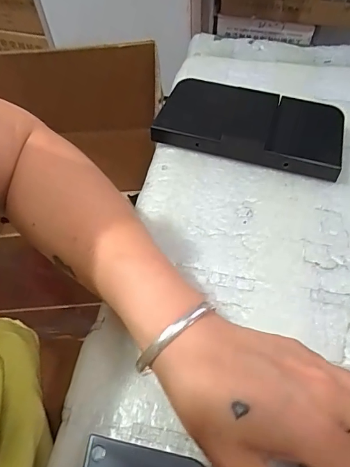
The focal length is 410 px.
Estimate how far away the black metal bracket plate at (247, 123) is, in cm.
37.3
